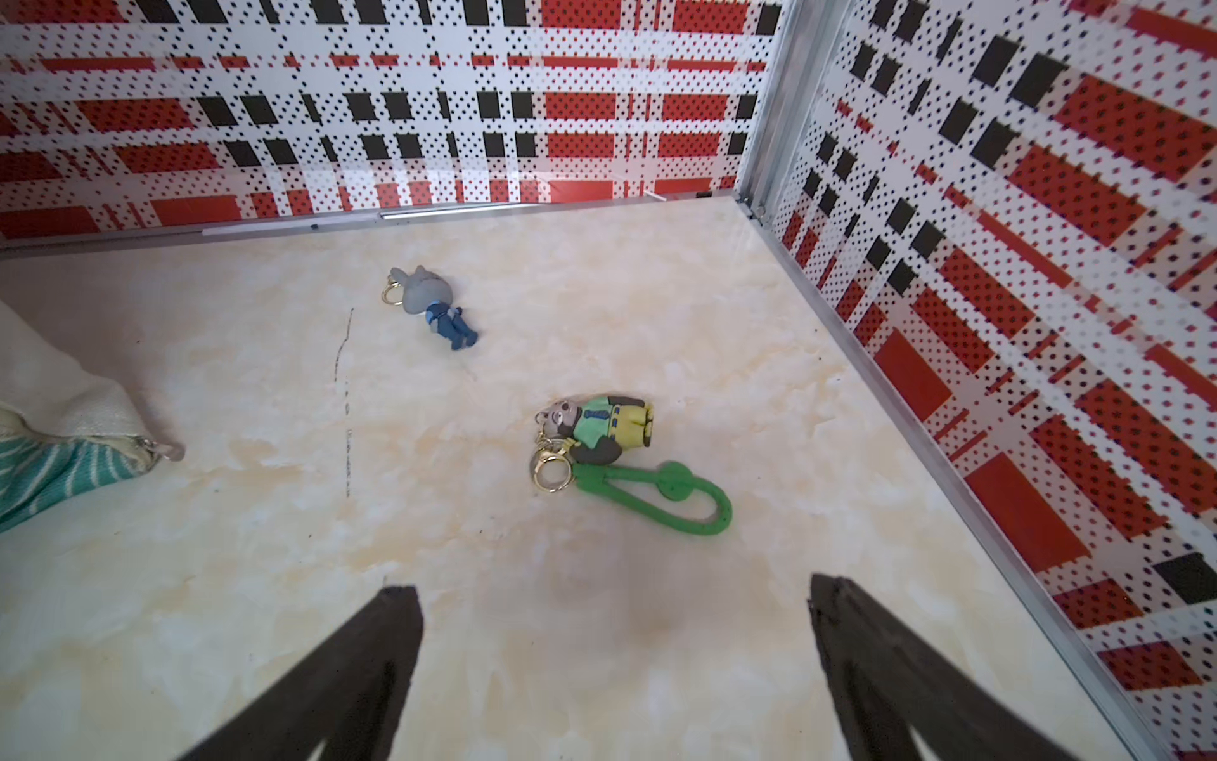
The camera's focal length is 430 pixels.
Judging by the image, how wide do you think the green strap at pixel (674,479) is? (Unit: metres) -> 0.032 m
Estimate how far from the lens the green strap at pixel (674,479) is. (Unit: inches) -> 10.0 in
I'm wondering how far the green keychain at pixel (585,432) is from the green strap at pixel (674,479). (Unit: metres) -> 0.059 m
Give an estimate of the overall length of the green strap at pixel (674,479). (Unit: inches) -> 3.0 in
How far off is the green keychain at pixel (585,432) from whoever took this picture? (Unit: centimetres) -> 25.5 cm
